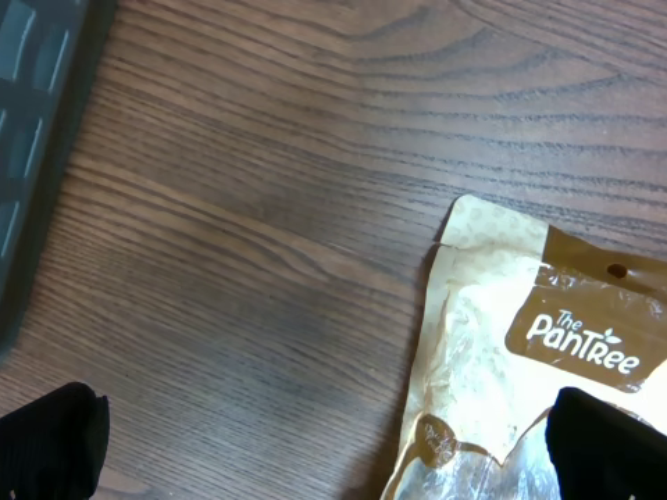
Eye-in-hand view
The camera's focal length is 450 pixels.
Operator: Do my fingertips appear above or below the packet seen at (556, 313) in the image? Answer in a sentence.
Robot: In the image, the fingertips are below the packet seen at (556, 313).
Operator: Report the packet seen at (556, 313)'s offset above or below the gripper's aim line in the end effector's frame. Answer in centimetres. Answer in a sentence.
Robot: The gripper's vertical error to the packet seen at (556, 313), expressed in its own frame, is 4.0 centimetres down.
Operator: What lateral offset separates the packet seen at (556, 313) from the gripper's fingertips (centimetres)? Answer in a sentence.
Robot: The left/right gap between the gripper fingers and the packet seen at (556, 313) measures 10.8 centimetres right.
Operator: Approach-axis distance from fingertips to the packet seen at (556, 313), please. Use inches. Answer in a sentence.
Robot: Counting only the direction the gripper points, the packet seen at (556, 313) is ahead of the jaw tips by 3.8 inches.
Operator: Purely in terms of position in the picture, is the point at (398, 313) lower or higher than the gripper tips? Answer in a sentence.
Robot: In the picture, the point at (398, 313) appears higher than the gripper tips.
